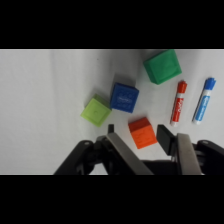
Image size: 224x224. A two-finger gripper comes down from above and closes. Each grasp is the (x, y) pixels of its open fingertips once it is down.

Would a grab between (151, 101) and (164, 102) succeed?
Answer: No

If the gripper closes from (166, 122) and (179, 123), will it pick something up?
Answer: No

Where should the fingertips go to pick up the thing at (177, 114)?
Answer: [[170, 103], [183, 104]]

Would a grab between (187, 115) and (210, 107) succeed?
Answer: Yes

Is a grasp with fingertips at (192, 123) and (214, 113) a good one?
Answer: No

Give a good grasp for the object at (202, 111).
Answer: [[195, 101], [209, 102]]

